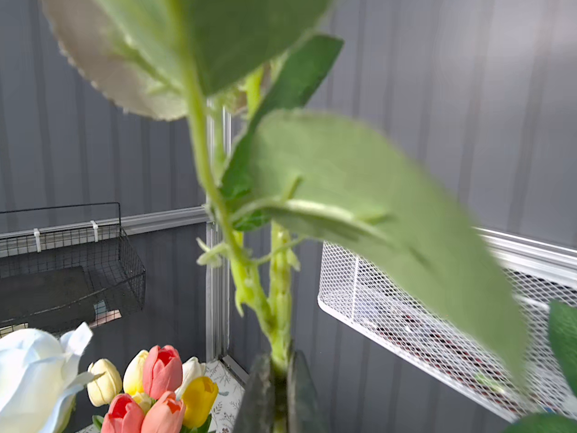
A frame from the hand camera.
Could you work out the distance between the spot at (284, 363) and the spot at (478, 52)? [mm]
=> Looks like 405 millimetres.
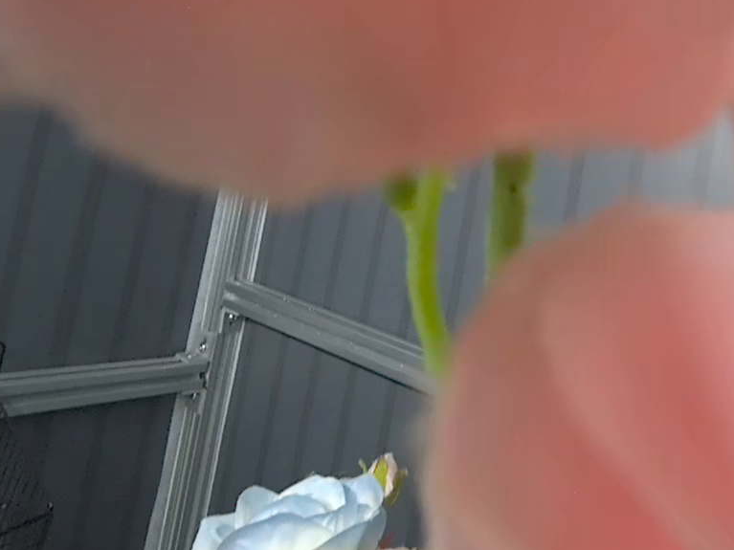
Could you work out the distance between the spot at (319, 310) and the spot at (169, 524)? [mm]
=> Looks like 302 millimetres.
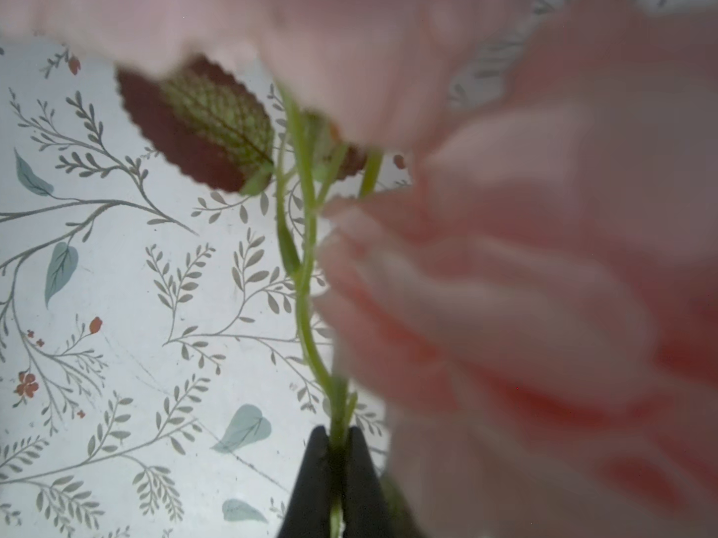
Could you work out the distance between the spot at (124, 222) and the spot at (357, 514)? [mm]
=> Looks like 155 millimetres.
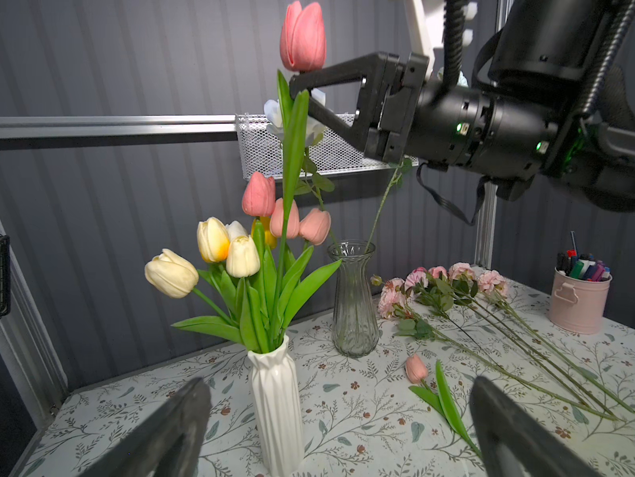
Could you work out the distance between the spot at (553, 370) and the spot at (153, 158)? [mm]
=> Looks like 841 millimetres.
